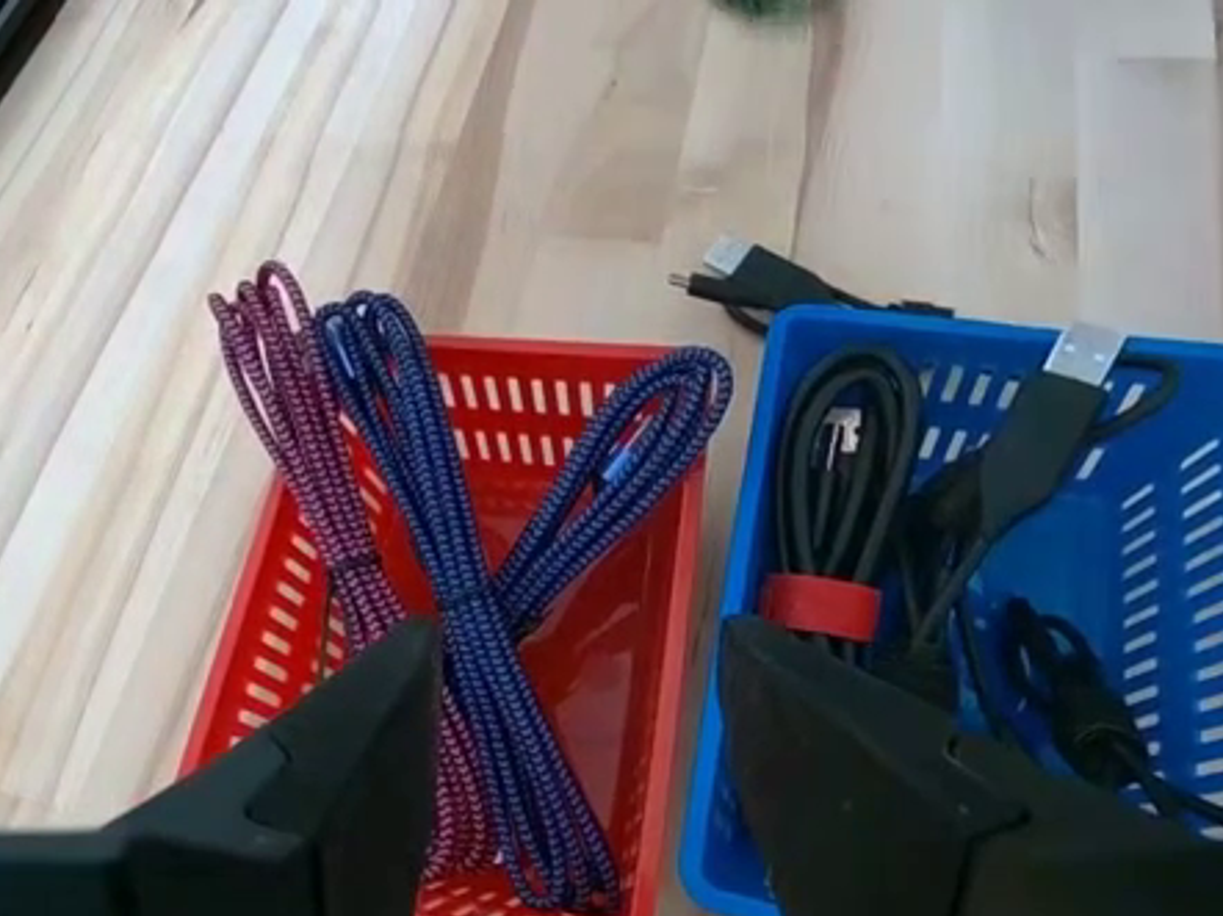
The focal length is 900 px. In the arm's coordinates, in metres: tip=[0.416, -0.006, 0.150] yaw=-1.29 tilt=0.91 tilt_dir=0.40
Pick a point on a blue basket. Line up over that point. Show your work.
Blue basket: pixel (1146, 554)
Where the gripper would land: (626, 829)
Gap right in the picture: about 0.139 m
Gap up in the picture: about 0.069 m
Picture right, in the arm's axes = (cos(yaw), sin(yaw)) = (cos(-1.29), sin(-1.29)) = (0.277, -0.961)
Picture up, in the arm's axes = (-sin(yaw), cos(yaw)) = (0.961, 0.277)
Move = gap right * picture right + gap up * picture up = 0.139 * (0.277, -0.961) + 0.069 * (0.961, 0.277) = (0.105, -0.114) m
Goal = tip + move = (0.416, -0.006) + (0.105, -0.114) = (0.521, -0.120) m
Length of the move = sqrt(0.105^2 + (-0.114)^2) = 0.155 m
Already lined up (within 0.02 m)? 0.155 >= 0.02, so no
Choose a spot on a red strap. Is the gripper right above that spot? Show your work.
Red strap: pixel (814, 604)
Where the gripper would land: (626, 829)
Gap right in the picture: about 0.048 m
Gap up in the picture: about 0.050 m
Picture right, in the arm's axes = (cos(yaw), sin(yaw)) = (cos(-1.29), sin(-1.29)) = (0.277, -0.961)
Picture up, in the arm's axes = (-sin(yaw), cos(yaw)) = (0.961, 0.277)
Move = gap right * picture right + gap up * picture up = 0.048 * (0.277, -0.961) + 0.050 * (0.961, 0.277) = (0.061, -0.032) m
Goal = tip + move = (0.416, -0.006) + (0.061, -0.032) = (0.477, -0.038) m
Length of the move = sqrt(0.061^2 + (-0.032)^2) = 0.069 m
Lined up (within 0.02 m)? 0.069 >= 0.02, so no
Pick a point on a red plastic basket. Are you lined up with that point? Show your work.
Red plastic basket: pixel (604, 654)
Where the gripper would land: (626, 829)
Gap right in the picture: about -0.005 m
Gap up in the picture: about 0.060 m
Picture right, in the arm's axes = (cos(yaw), sin(yaw)) = (cos(-1.29), sin(-1.29)) = (0.277, -0.961)
Picture up, in the arm's axes = (-sin(yaw), cos(yaw)) = (0.961, 0.277)
Move = gap right * picture right + gap up * picture up = -0.005 * (0.277, -0.961) + 0.060 * (0.961, 0.277) = (0.056, 0.021) m
Goal = tip + move = (0.416, -0.006) + (0.056, 0.021) = (0.472, 0.015) m
Length of the move = sqrt(0.056^2 + 0.021^2) = 0.060 m
Lined up (within 0.02 m)? 0.060 >= 0.02, so no
